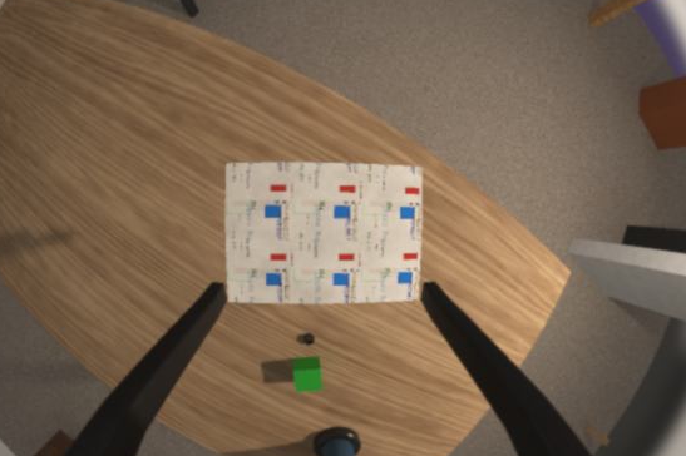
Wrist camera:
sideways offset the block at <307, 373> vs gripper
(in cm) 2.3 centimetres left
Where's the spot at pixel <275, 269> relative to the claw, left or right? left
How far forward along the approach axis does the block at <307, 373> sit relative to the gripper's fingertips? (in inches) around 6.6 inches
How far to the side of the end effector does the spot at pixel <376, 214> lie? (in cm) 8.1 centimetres right
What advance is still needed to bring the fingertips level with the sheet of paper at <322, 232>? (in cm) around 26.7 centimetres
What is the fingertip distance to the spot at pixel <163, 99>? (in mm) around 434 millimetres
